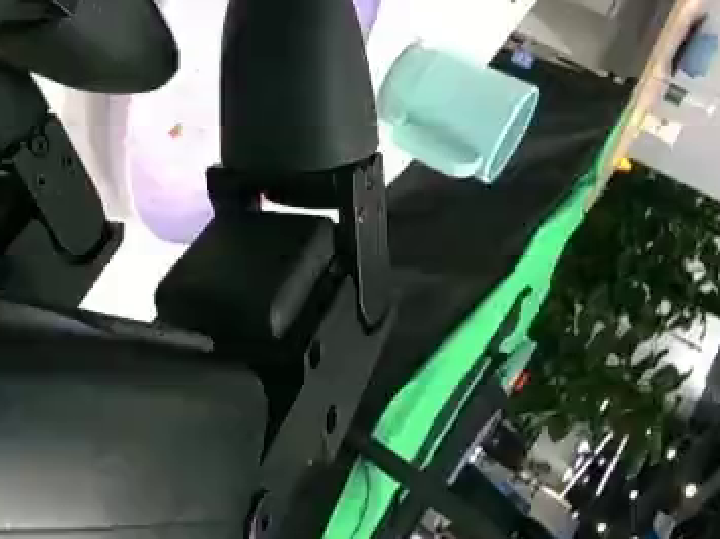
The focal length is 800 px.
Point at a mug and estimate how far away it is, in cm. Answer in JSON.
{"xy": [457, 114], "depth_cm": 56.1}
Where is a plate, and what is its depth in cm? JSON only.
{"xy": [201, 9], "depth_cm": 33.2}
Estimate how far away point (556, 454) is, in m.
4.374
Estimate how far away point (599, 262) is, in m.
3.959
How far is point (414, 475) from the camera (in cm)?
87.3
